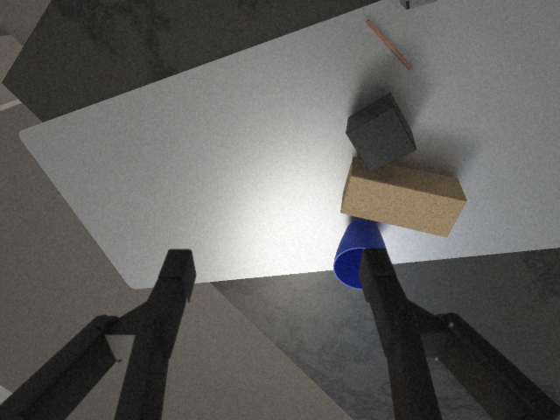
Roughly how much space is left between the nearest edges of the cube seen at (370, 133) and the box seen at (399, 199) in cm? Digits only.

0.6

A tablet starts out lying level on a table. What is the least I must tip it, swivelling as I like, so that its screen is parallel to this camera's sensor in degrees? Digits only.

36

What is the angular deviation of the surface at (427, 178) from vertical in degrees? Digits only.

0

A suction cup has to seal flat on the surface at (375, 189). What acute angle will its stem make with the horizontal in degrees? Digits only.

90

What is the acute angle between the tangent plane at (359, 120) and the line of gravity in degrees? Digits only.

0

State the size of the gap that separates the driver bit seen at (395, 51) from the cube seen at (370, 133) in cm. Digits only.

2.0

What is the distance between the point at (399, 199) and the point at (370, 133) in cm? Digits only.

6.2

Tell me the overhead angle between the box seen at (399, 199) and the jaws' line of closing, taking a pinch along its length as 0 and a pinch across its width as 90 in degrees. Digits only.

7

